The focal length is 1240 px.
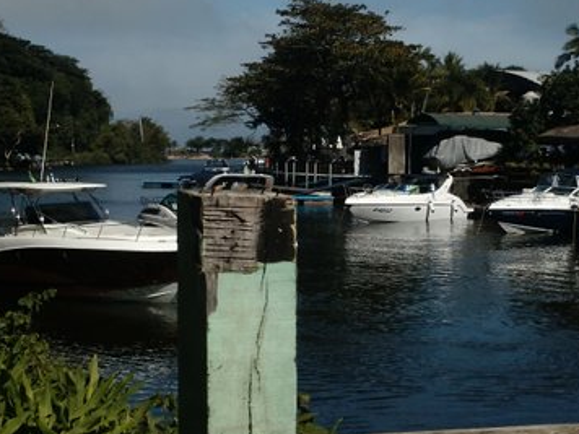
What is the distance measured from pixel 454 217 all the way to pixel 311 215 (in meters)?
6.63

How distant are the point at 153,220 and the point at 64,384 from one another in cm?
1804

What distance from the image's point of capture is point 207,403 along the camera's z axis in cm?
241

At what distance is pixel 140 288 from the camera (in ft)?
70.2

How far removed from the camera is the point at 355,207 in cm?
4207

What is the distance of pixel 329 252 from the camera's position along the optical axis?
32.2 m

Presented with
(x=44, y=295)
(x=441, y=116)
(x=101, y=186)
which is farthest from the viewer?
(x=441, y=116)

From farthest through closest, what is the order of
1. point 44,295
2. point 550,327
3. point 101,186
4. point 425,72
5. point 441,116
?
1. point 425,72
2. point 441,116
3. point 101,186
4. point 550,327
5. point 44,295

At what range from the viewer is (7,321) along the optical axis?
25.0ft

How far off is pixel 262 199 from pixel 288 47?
6704cm

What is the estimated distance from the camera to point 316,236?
37.3 meters

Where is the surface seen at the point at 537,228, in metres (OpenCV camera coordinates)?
(7.50, 0.34, 37.13)

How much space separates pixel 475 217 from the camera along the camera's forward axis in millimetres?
45220

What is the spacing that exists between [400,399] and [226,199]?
11.2 meters

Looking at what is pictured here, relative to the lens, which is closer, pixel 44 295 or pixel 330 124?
pixel 44 295

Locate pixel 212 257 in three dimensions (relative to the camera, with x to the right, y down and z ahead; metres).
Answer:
(-0.15, 0.08, 2.44)

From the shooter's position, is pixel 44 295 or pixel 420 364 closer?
pixel 44 295

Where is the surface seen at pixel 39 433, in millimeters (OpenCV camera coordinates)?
(-1157, 1009, 5935)

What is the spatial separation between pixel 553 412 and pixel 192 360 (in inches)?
417

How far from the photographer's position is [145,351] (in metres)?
17.3

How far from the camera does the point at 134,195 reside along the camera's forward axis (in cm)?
6713

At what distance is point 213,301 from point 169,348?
50.3 ft

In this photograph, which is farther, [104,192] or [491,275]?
[104,192]
